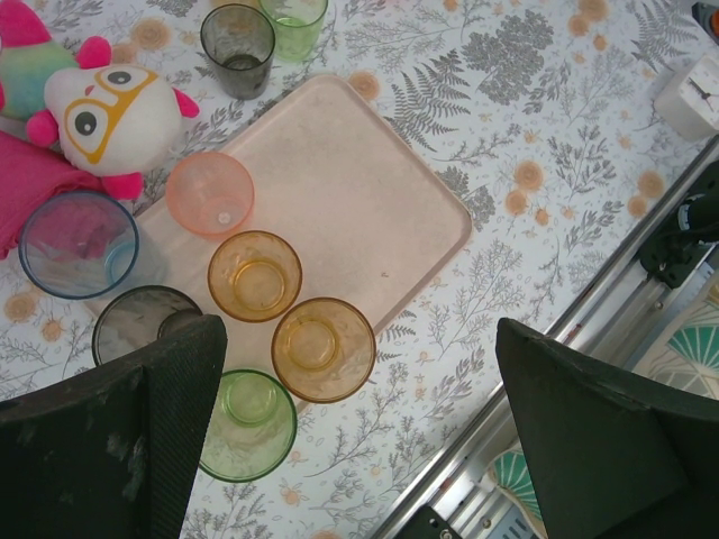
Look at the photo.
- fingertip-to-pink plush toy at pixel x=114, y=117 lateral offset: left 22.7 cm
